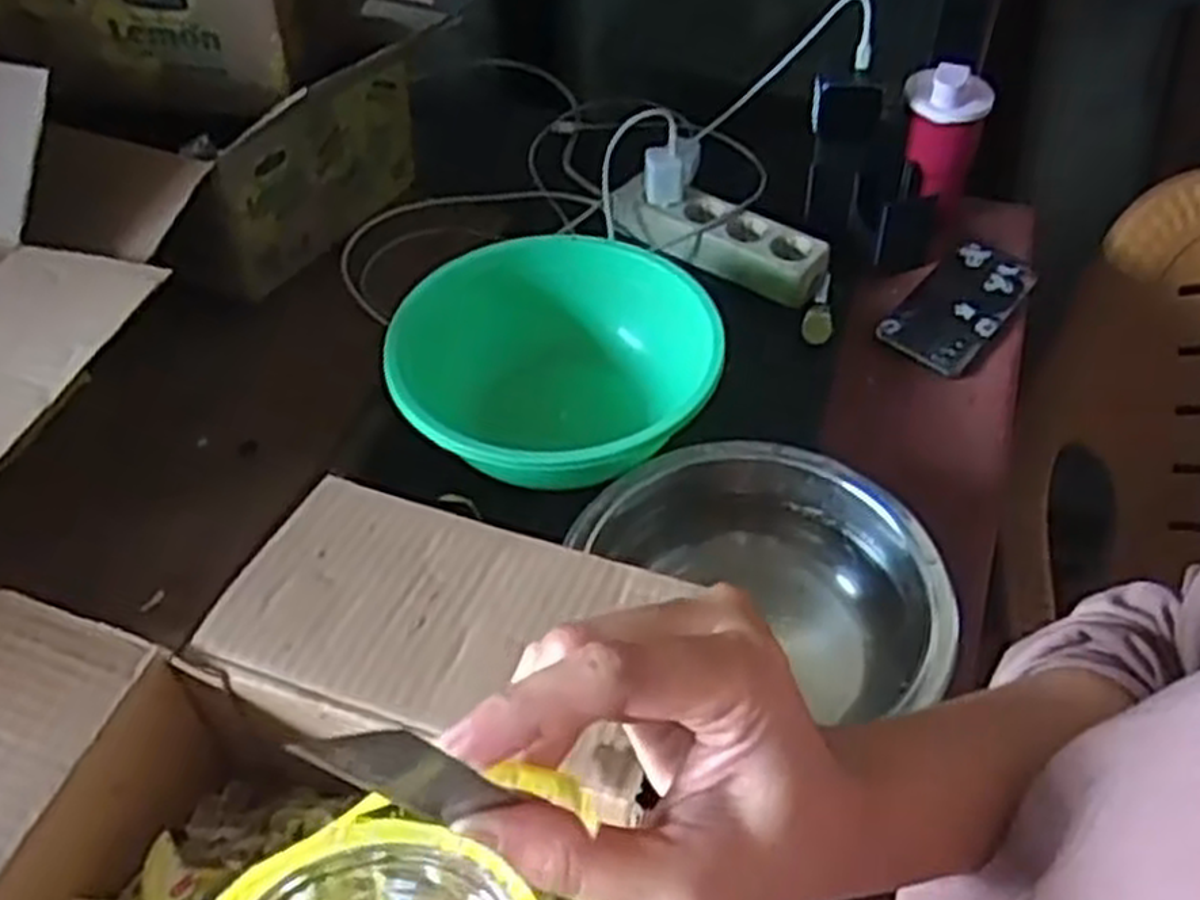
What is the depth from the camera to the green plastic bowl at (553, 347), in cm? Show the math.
Edge pixels: (382, 362), (725, 362)
Physical size parallel to the image plane ≈ 24.9 cm
Size in the image = 725 - 382 = 343 px
Focal length ≈ 1050 px
Distance from the camera = focal length × physical size / size in the image = 1050 × 24.9 / 343 = 76.2 cm
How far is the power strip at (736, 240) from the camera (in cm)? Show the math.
Edge pixels: (611, 192), (823, 280)
Physical size parallel to the image plane ≈ 20.2 cm
Size in the image = √((823 - 611)² + (280 - 192)²) = 230 px
Distance from the camera = focal length × physical size / size in the image = 1050 × 20.2 / 230 = 92.2 cm
